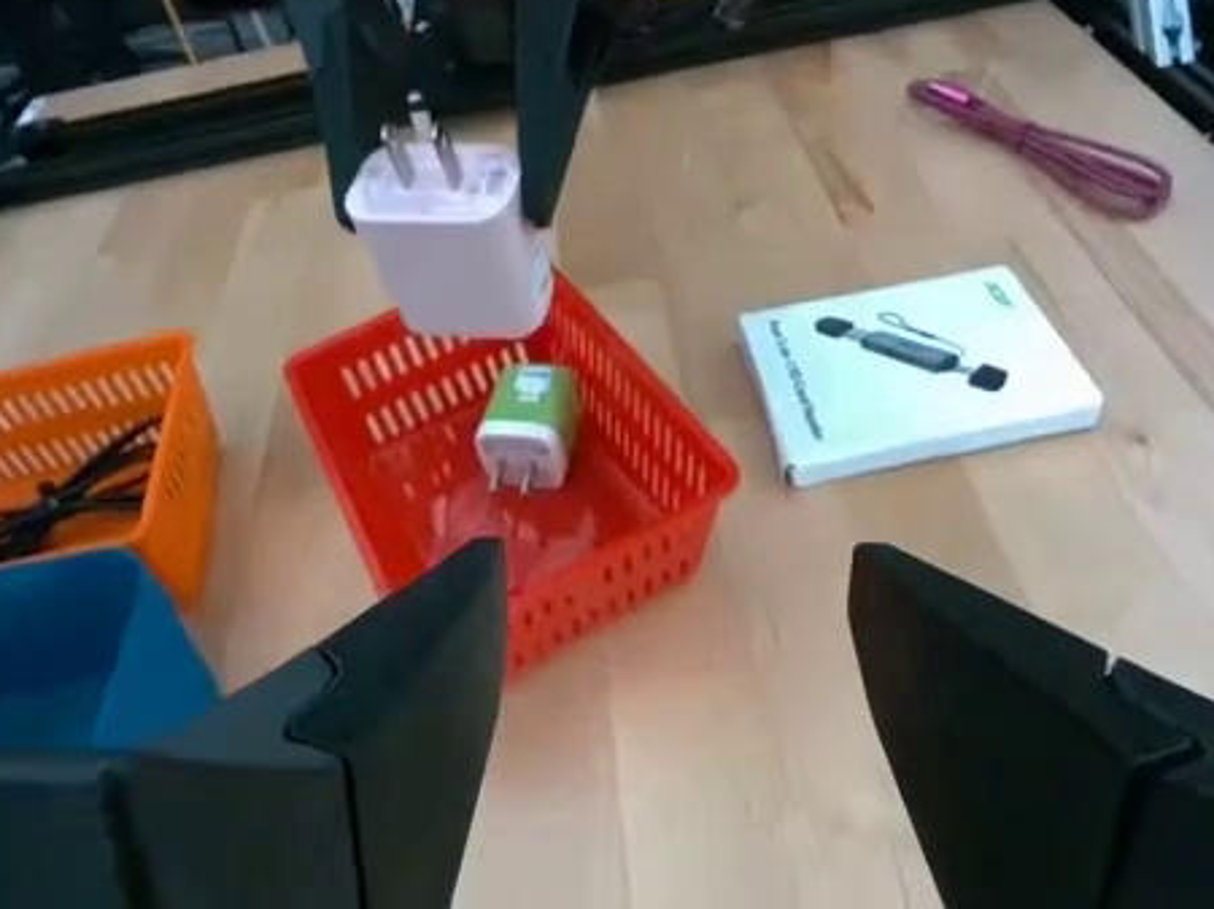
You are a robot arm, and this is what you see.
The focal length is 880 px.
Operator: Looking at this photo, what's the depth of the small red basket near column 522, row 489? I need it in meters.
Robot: roughly 0.346 meters
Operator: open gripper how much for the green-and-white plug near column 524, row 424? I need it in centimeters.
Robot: roughly 3.7 centimeters
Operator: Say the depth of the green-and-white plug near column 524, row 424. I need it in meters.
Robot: roughly 0.328 meters
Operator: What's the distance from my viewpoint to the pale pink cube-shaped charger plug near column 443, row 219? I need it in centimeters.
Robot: roughly 20.7 centimeters
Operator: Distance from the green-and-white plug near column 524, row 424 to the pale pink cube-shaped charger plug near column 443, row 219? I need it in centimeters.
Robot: roughly 13.0 centimeters
